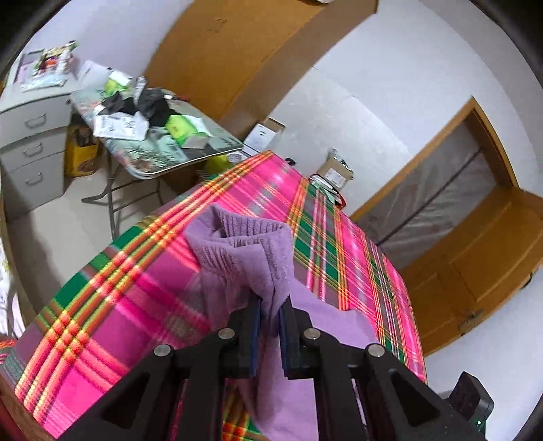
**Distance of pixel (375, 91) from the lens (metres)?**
around 1.01 metres

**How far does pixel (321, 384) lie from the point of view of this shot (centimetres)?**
around 5 centimetres

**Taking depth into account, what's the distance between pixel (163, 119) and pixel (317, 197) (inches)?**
around 22 inches

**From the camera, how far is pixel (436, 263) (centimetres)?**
around 132 centimetres

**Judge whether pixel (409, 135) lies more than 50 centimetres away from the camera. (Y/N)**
Y

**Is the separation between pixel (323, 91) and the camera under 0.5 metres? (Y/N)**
N

